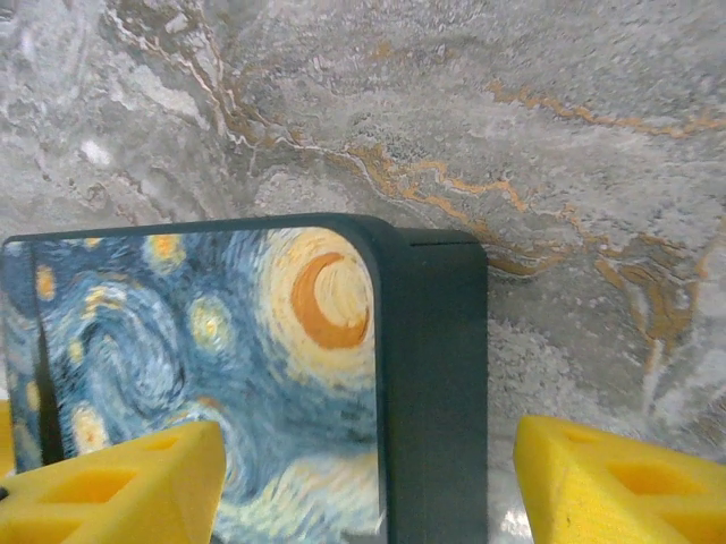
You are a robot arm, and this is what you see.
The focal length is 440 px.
The distance from the camera to the point at (57,356) comes out to 15.3 centimetres.
The estimated depth of the point at (106,207) from the camera is 26.4 centimetres.
The depth of the point at (647,271) is 12.5 centimetres.
The range from the camera to the point at (33,295) is 15.8 centimetres.
The direct distance between the point at (57,356) and the point at (33,295) works out to 2.5 centimetres.
The point at (50,528) sits 5.9 centimetres from the camera.
Out of the point at (193,42) and the point at (701,124), the one further from the camera is the point at (193,42).
The actual distance between the point at (701,124) and the point at (50,528) is close to 16.1 centimetres.
